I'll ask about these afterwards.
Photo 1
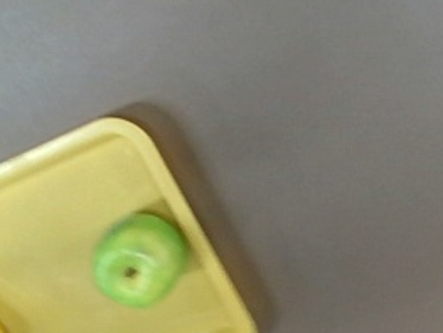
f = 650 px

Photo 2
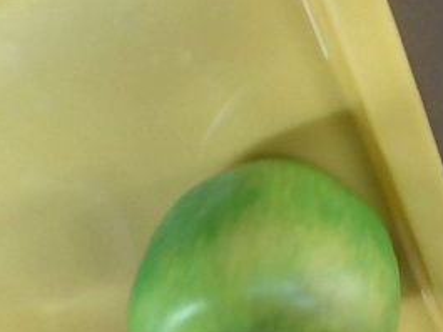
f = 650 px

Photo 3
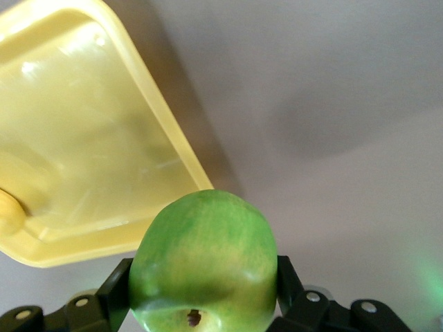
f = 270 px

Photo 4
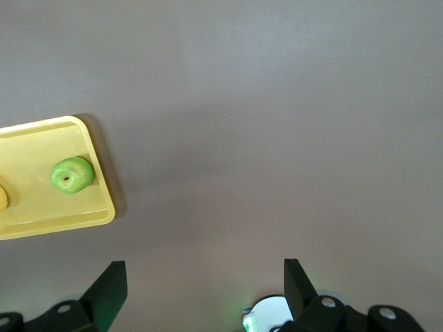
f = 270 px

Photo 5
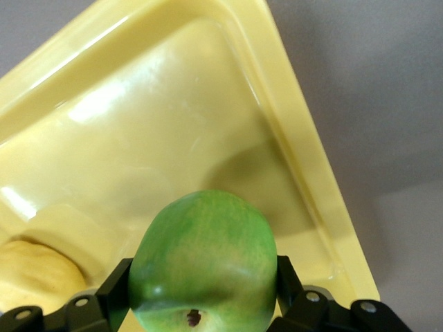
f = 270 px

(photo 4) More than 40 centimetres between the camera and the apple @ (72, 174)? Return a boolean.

True

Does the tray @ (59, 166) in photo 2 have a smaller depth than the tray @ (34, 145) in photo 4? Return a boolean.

True

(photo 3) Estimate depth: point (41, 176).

About 32.4 centimetres.

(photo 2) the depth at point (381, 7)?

About 15.3 centimetres.

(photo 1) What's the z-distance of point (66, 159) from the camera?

About 61.7 centimetres.

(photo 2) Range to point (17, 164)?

About 24.3 centimetres.

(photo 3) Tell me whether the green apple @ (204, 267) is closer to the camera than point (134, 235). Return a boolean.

True

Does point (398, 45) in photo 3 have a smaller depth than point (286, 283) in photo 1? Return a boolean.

True

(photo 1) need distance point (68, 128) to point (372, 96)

About 27.4 centimetres.

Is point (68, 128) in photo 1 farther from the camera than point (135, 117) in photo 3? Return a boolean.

True

